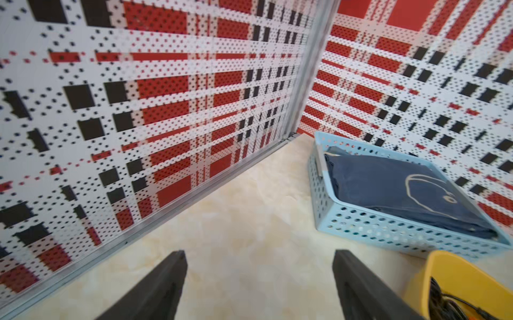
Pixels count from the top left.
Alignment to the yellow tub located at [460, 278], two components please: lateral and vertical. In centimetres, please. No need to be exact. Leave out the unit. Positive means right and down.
(29, 17)

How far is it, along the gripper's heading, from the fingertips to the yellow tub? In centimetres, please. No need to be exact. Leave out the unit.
9

